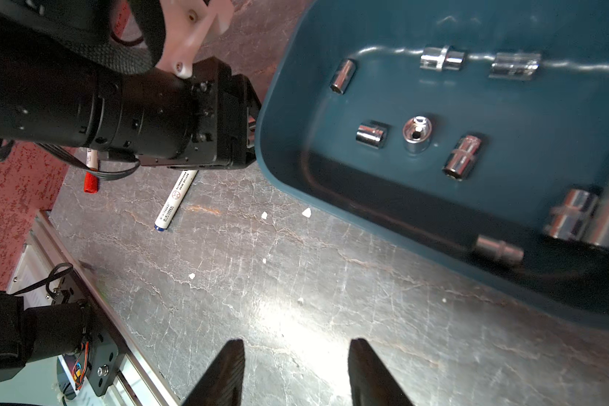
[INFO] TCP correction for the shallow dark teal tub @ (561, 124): 7.0 inches right, 2.6 inches up
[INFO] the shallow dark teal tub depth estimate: 6.4 inches
